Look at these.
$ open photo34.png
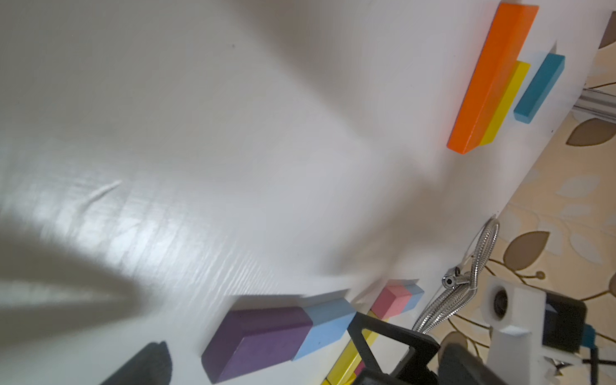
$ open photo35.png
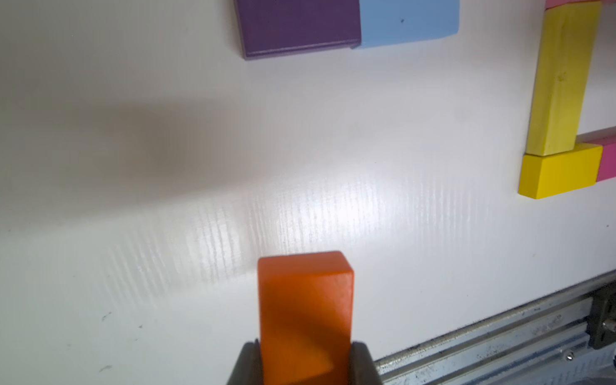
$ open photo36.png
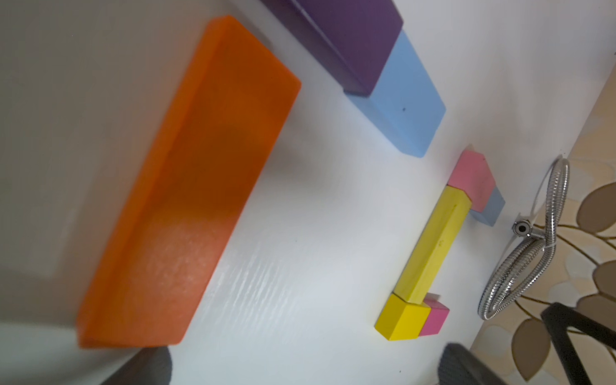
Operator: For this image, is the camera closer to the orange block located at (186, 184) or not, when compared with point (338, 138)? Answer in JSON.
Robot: {"value": true}
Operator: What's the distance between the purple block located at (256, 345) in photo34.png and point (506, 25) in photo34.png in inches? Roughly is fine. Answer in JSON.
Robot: {"value_in": 9}
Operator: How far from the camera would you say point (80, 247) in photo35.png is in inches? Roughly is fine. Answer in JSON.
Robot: {"value_in": 6}
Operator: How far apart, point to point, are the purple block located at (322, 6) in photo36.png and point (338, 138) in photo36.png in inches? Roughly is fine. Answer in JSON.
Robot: {"value_in": 2}
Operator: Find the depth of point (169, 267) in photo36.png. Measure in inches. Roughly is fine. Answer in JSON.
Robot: {"value_in": 3}
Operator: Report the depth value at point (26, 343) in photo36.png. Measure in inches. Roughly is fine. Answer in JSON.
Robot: {"value_in": 3}
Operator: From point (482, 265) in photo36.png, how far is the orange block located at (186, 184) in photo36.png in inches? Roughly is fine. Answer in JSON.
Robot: {"value_in": 16}
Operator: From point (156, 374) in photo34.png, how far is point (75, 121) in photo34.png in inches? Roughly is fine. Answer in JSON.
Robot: {"value_in": 3}
